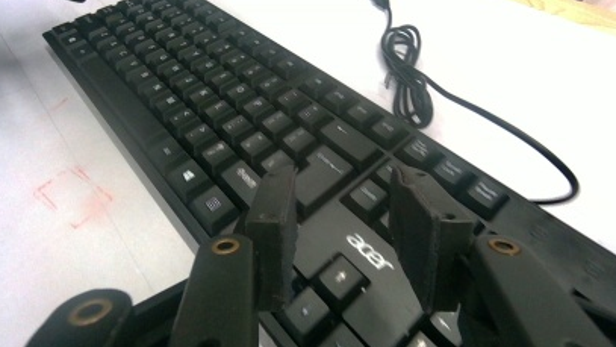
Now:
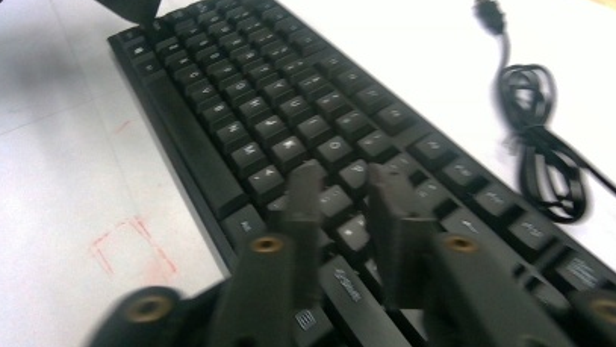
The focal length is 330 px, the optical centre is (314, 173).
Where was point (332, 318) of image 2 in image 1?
[235, 204]
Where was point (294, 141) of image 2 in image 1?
[207, 90]
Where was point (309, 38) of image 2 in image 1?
[222, 18]
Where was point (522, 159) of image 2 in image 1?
[397, 93]
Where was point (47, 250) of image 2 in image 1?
out of view
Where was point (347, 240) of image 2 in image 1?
[247, 149]
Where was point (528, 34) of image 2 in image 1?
[410, 7]
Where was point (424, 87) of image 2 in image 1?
[323, 51]
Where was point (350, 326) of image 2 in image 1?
[247, 203]
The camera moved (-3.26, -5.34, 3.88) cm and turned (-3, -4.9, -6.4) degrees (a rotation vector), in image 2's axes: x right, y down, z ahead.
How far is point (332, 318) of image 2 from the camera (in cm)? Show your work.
In image 1: (235, 204)
Lens distortion: small
Without the rotation = (235, 204) rotated by (3, 4.9, 6.4) degrees = (263, 179)
Disparity in y = 179 - 318 = -139 px
Pixels from centre = 179 - 173 = 6 px
Depth = (focal length · move down - pixels from centre · move ahead) / disparity = (330 · (-5.34) - 6 · 3.88) / (-139) = (-1762.2 - 23.28) / (-139) = -1785.48 / (-139) = 12.8 cm
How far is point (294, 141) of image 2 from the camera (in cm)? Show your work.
In image 1: (207, 90)
Lens distortion: small
Without the rotation = (207, 90) rotated by (3, 4.9, 6.4) degrees = (247, 64)
Disparity in y = 64 - 141 = -77 px
Pixels from centre = 64 - 173 = -109 px
Depth = (focal length · move down - pixels from centre · move ahead) / disparity = (330 · (-5.34) - (-109) · 3.88) / (-77) = (-1762.2 - (-422.92)) / (-77) = -1339.28 / (-77) = 17.4 cm
